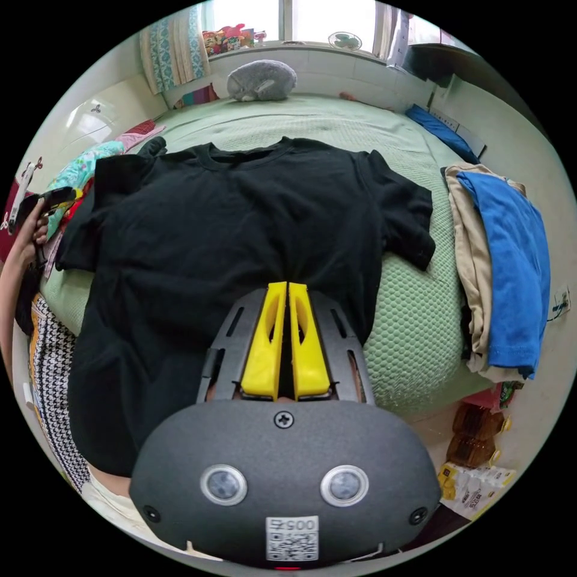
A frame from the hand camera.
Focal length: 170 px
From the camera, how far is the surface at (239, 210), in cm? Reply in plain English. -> The range from the camera to the surface at (239, 210) is 18.6 centimetres.
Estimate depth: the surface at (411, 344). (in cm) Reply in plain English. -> The distance between the camera and the surface at (411, 344) comes out to 12.9 centimetres.
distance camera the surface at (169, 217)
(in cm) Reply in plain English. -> Seen from the camera, the surface at (169, 217) lies at a depth of 19.0 centimetres.
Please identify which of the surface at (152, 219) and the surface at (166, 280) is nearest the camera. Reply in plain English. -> Looking at the surface at (152, 219) and the surface at (166, 280), what sits nearer the lens is the surface at (166, 280).
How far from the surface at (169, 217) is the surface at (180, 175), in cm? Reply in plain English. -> The distance of the surface at (180, 175) from the surface at (169, 217) is about 12.0 centimetres.
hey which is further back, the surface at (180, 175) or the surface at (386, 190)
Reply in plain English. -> From the camera's viewpoint, the farther of the surface at (180, 175) and the surface at (386, 190) is the surface at (180, 175).
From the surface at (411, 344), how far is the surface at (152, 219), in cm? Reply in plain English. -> Straight-line distance, the surface at (411, 344) to the surface at (152, 219): 37.0 centimetres.
